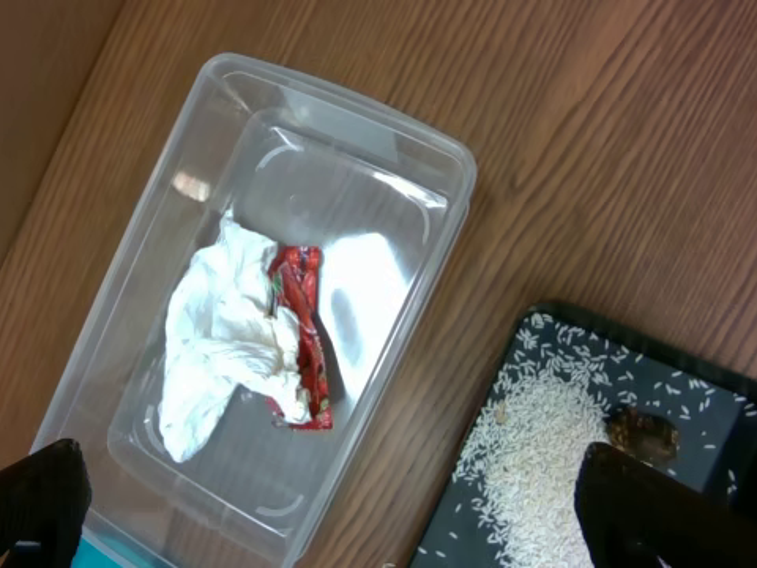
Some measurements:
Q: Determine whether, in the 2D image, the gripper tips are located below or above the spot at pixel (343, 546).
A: Above
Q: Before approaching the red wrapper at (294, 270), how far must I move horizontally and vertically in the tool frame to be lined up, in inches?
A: Left by 1.1 inches and down by 3.2 inches
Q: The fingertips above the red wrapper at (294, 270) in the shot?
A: No
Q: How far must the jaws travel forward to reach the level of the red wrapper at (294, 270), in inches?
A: About 11.2 inches
